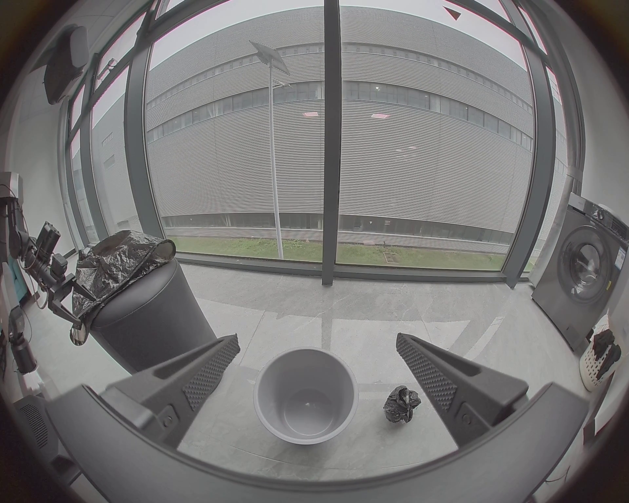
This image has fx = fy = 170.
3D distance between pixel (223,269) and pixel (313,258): 643 mm
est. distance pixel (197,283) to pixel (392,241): 1312 mm
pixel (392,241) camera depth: 1054 mm
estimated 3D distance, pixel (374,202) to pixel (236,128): 935 mm
